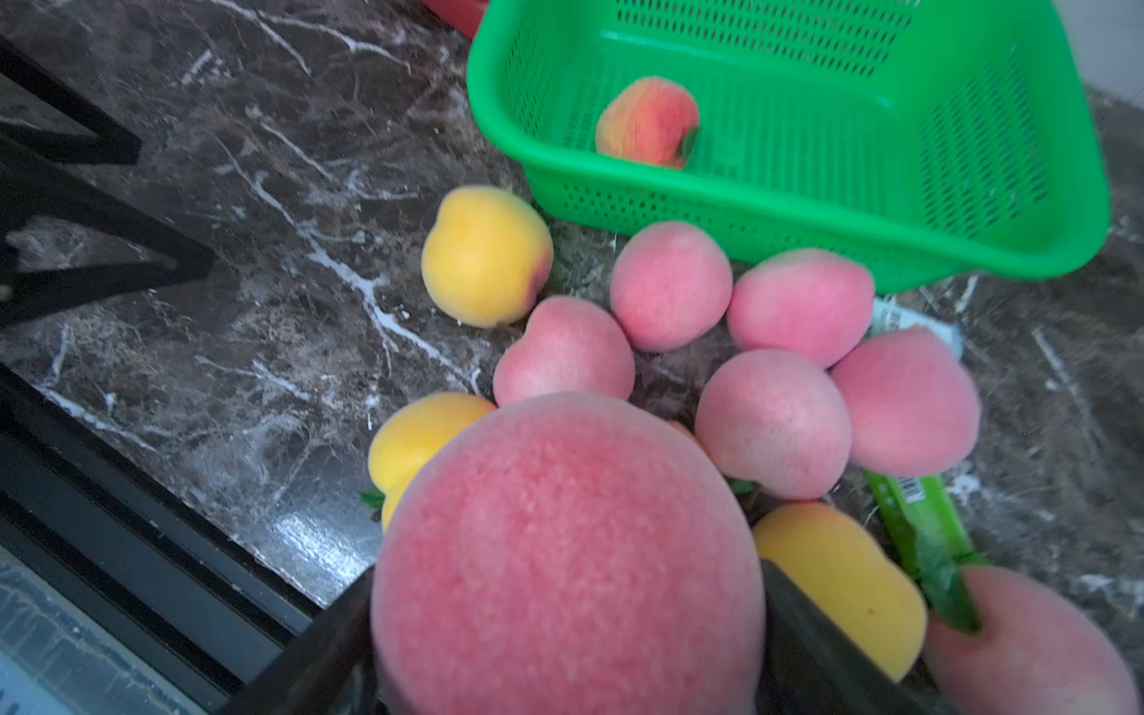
**I'm wondering whether the round yellow matte-skinned peach at <486, 257> is less wide than 0.05 m. Reply YES or NO.**
NO.

**At what distance from the camera does the round yellow matte-skinned peach at <486, 257> appear in meters? Round it. Number only.**
0.23

